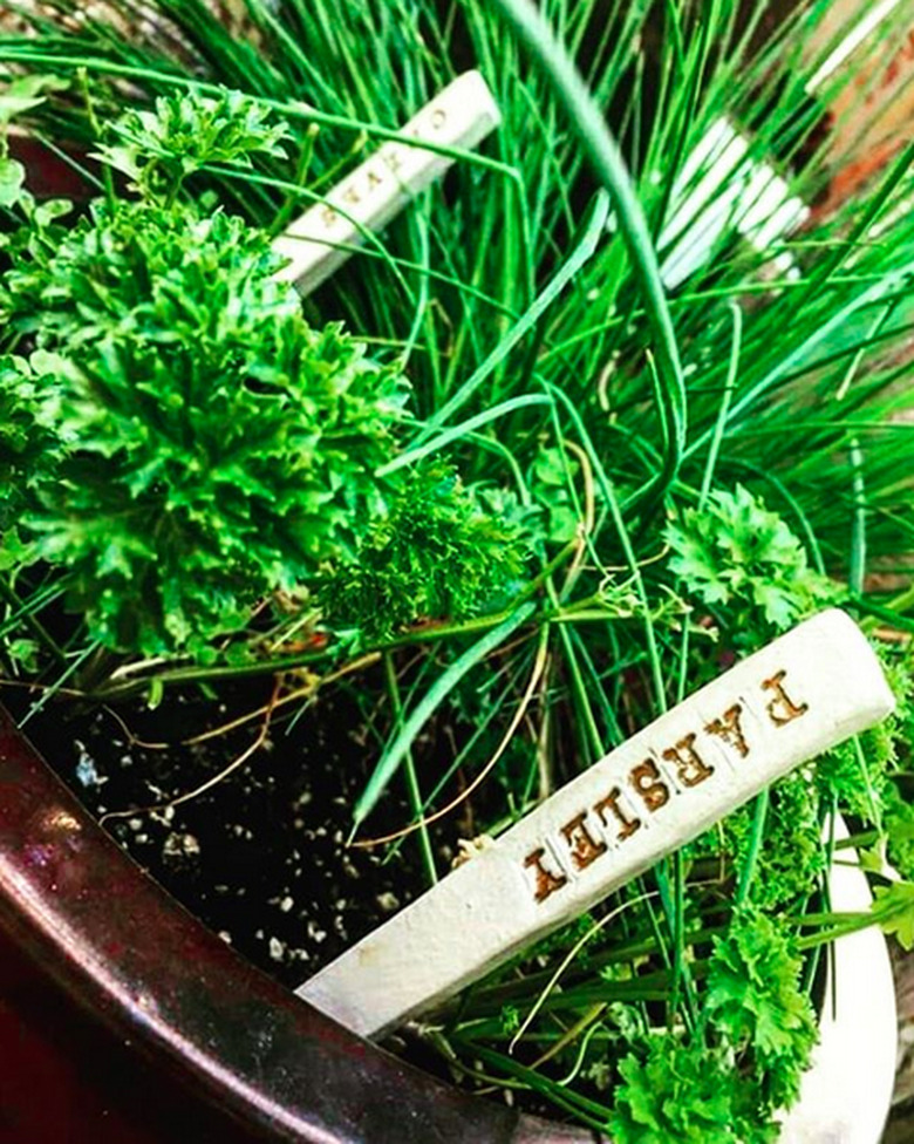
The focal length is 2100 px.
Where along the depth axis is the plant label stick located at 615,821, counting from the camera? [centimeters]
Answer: around 35 cm
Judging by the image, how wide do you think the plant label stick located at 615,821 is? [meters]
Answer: around 0.02 m
